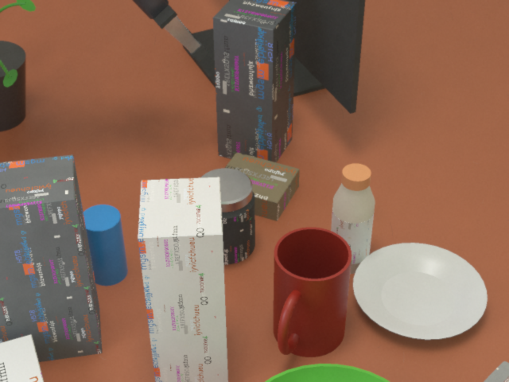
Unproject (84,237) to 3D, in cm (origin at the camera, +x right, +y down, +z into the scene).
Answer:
(-16.1, 4.4, 82.8)

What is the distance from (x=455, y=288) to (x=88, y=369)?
39.9 centimetres

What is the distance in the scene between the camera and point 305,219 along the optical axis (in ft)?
3.434

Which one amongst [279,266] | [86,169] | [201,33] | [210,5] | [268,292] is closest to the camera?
[279,266]

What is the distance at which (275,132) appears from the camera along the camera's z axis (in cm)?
109.4

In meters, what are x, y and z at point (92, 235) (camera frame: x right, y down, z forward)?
(-0.170, 0.047, 0.915)

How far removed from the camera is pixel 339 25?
1.034 metres

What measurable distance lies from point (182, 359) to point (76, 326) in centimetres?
11.6

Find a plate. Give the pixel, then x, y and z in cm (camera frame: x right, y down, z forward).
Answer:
(420, 290), at (18.1, 10.9, 94.9)

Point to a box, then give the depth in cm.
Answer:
(254, 77), 104.1 cm

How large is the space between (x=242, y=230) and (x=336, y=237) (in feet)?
0.435

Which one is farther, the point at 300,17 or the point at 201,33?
the point at 201,33

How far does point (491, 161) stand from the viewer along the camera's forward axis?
113.1 centimetres

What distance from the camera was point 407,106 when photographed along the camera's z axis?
1230 millimetres

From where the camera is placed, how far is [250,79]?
1045 millimetres

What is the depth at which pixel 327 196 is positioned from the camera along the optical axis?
107.8 centimetres

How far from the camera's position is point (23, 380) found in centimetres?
79.6

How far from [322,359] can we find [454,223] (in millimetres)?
267

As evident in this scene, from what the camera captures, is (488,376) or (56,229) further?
(488,376)
